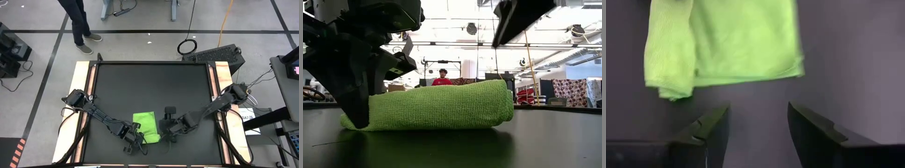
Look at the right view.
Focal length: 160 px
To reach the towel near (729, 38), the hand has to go left.
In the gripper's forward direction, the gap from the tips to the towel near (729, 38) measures 12.7 centimetres.
